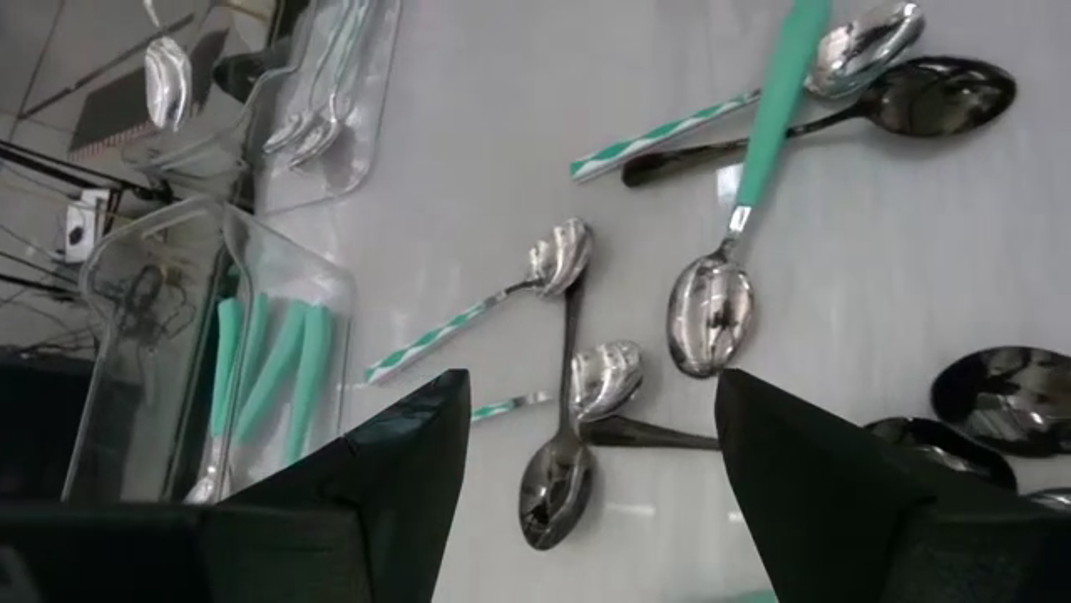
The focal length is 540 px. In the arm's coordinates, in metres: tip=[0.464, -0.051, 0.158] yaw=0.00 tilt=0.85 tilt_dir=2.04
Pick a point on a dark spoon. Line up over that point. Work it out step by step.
Dark spoon: pixel (1001, 391)
Spot straight below the gripper: (726, 466)
Offset right in the picture ≈ 0.099 m
Offset up in the picture ≈ 0.019 m
Picture right, in the arm's axes = (cos(yaw), sin(yaw)) = (cos(0.00), sin(0.00)) = (1.000, 0.000)
Picture up, in the arm's axes = (-sin(yaw), cos(yaw)) = (0.000, 1.000)
Move = offset right × picture right + offset up × picture up = 0.099 × (1.000, 0.000) + 0.019 × (0.000, 1.000) = (0.099, 0.019) m
Target = tip + move = (0.464, -0.051) + (0.099, 0.019) = (0.563, -0.032) m
Length of the move = √(0.099² + 0.019²) = 0.101 m
Lined up to begin with (within 0.02 m)? 0.101 ≥ 0.02, so no
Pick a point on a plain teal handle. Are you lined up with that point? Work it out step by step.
Plain teal handle: pixel (794, 57)
Spot straight below the gripper: (726, 466)
Offset right in the picture ≈ 0.061 m
Offset up in the picture ≈ 0.184 m
Picture right, in the arm's axes = (cos(yaw), sin(yaw)) = (cos(0.00), sin(0.00)) = (1.000, 0.000)
Picture up, in the arm's axes = (-sin(yaw), cos(yaw)) = (0.000, 1.000)
Move = offset right × picture right + offset up × picture up = 0.061 × (1.000, 0.000) + 0.184 × (0.000, 1.000) = (0.061, 0.184) m
Target = tip + move = (0.464, -0.051) + (0.061, 0.184) = (0.525, 0.133) m
Length of the move = √(0.061² + 0.184²) = 0.194 m
Lined up (within 0.02 m)? 0.194 ≥ 0.02, so no
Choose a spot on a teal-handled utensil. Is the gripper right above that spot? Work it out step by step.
Teal-handled utensil: pixel (285, 352)
Spot straight below the gripper: (726, 466)
Offset right in the picture ≈ -0.294 m
Offset up in the picture ≈ 0.093 m
Picture right, in the arm's axes = (cos(yaw), sin(yaw)) = (cos(0.00), sin(0.00)) = (1.000, 0.000)
Picture up, in the arm's axes = (-sin(yaw), cos(yaw)) = (0.000, 1.000)
Move = offset right × picture right + offset up × picture up = -0.294 × (1.000, 0.000) + 0.093 × (0.000, 1.000) = (-0.294, 0.093) m
Target = tip + move = (0.464, -0.051) + (-0.294, 0.093) = (0.170, 0.042) m
Length of the move = √((-0.294)² + 0.093²) = 0.308 m
Lined up (within 0.02 m)? 0.308 ≥ 0.02, so no
